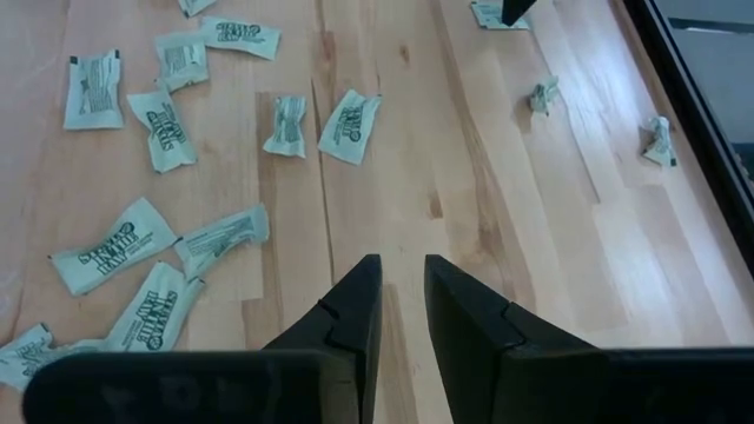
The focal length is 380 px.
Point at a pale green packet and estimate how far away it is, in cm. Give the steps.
Position in the image: (242, 227)
Edge pixels: (181, 260), (267, 221)
Apparent size = √((267 - 181)² + (260 - 221)²) = 94 px
Real size ≈ 5.7 cm
Distance from the camera = focal length · real size / apparent size = 380 · 5.7 / 94 = 23.0 cm
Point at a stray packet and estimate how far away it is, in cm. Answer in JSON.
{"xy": [139, 236], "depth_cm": 23.5}
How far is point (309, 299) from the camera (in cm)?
24.5
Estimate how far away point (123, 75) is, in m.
0.271
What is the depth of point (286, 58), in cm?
30.7
